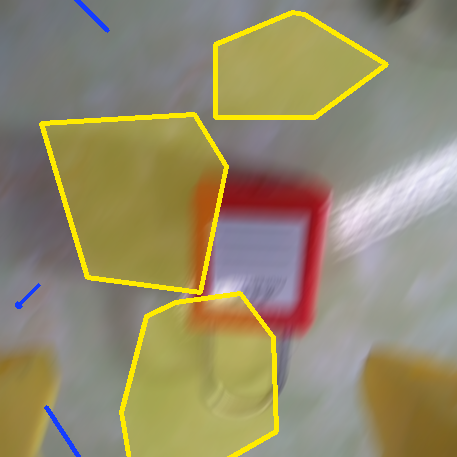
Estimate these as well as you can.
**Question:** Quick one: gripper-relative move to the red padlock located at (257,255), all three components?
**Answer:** 0.014m right, 0.012m up, 0.024m forward.

